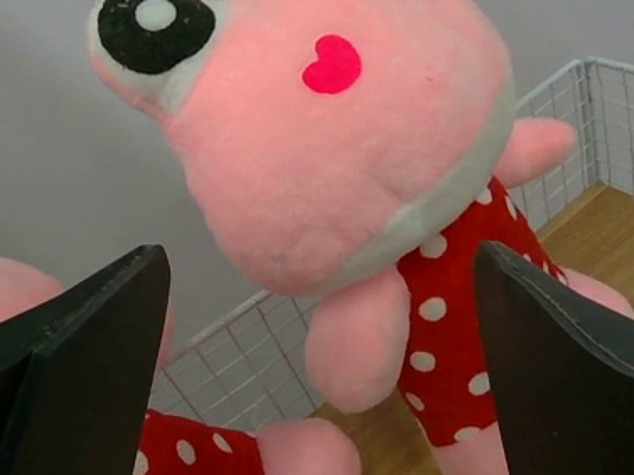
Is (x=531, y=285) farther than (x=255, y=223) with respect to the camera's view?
No

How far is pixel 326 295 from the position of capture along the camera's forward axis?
0.195 meters

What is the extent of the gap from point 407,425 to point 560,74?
162mm

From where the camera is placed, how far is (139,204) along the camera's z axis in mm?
478

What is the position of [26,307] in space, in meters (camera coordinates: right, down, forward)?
(-0.076, 0.018, 0.173)

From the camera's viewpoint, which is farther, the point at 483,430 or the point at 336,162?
the point at 483,430

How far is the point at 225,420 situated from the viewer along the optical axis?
0.261 metres

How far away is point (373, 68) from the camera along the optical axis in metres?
0.159

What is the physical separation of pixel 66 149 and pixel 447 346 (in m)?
0.330

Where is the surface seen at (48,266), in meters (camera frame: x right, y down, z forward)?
(-0.210, 0.022, 0.515)

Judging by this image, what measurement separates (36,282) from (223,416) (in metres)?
0.103

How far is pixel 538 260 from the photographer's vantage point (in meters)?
0.226

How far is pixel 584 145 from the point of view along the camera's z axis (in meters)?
0.315

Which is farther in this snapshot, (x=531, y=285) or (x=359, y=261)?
(x=359, y=261)

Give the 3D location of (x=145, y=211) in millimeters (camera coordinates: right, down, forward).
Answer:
(-125, -20, 481)

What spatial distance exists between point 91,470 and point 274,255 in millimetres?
78

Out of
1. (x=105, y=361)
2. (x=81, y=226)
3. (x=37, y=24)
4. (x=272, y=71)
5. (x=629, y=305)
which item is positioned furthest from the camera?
(x=81, y=226)

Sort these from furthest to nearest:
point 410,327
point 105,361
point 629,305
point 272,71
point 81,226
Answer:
point 81,226 > point 629,305 > point 410,327 > point 272,71 > point 105,361

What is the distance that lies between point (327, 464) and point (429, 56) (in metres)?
0.134

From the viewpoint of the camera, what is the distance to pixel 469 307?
20.4 centimetres

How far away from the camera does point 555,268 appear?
241 millimetres

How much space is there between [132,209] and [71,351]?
1.307 ft

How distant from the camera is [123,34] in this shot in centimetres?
16.6
